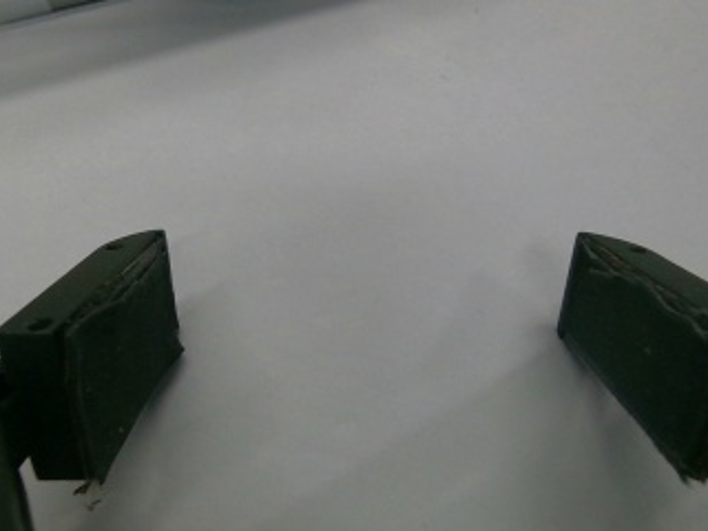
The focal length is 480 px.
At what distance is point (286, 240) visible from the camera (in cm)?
11.6

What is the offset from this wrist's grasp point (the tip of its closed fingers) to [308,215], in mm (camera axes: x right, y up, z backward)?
(-13, 8, -13)

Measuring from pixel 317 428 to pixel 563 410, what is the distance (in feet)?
0.160

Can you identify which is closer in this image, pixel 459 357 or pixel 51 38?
pixel 459 357

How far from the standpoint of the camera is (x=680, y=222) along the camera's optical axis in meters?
0.126

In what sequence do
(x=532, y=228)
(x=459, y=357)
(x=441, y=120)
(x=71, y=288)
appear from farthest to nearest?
(x=441, y=120) → (x=532, y=228) → (x=459, y=357) → (x=71, y=288)

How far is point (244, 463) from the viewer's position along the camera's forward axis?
0.088 m

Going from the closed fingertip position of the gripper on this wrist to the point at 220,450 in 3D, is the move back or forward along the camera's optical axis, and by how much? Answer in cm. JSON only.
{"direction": "back", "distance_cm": 1.9}

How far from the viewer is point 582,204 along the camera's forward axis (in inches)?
5.01

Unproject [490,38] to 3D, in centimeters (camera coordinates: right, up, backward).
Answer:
(4.7, 7.9, -16.8)

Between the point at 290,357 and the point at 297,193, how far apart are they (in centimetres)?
4.5

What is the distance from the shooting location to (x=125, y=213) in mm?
118

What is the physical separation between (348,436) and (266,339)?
0.086 ft

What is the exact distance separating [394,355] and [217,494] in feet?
0.141

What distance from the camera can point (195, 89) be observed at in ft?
0.479

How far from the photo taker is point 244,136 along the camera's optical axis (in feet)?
0.445

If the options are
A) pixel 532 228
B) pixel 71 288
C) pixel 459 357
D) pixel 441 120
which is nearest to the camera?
pixel 71 288

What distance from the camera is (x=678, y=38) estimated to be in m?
0.174

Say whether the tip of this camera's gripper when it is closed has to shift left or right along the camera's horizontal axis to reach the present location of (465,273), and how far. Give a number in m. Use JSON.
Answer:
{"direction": "right", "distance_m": 0.025}

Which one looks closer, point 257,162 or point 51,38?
point 257,162

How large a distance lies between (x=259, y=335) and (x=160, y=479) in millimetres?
33

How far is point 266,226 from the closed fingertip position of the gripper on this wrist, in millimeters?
26

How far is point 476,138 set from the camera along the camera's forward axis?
0.140m

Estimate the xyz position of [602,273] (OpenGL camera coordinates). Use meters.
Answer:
(0.039, -0.001, -0.077)

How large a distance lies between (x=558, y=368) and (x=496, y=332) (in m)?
0.014

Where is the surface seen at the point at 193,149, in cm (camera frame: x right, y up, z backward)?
(-4.5, 3.2, -13.2)

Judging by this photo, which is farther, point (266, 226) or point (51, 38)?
point (51, 38)
